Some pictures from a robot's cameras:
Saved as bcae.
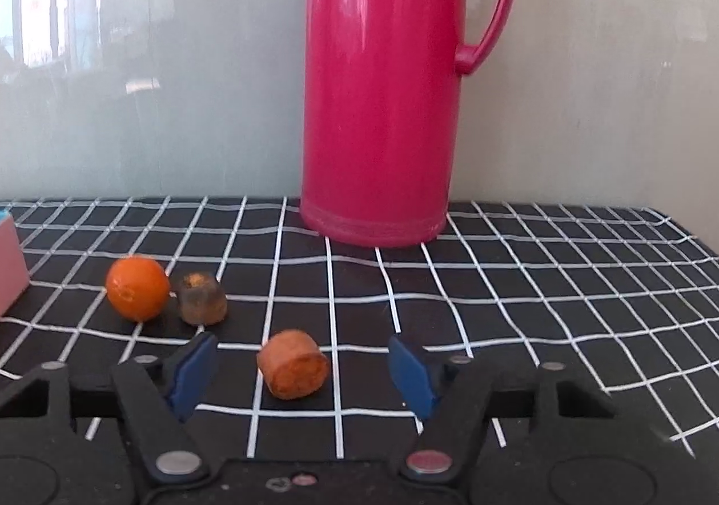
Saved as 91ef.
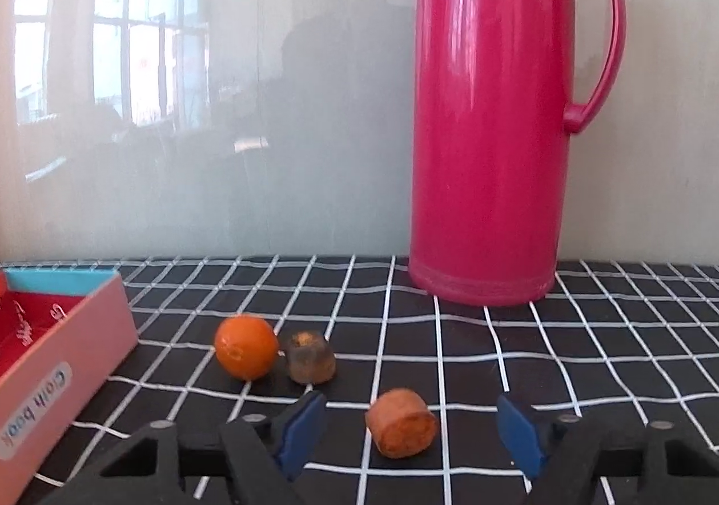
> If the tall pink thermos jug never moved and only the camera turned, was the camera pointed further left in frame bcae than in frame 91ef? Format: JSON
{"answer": "no"}
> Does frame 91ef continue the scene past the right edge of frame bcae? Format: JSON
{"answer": "no"}
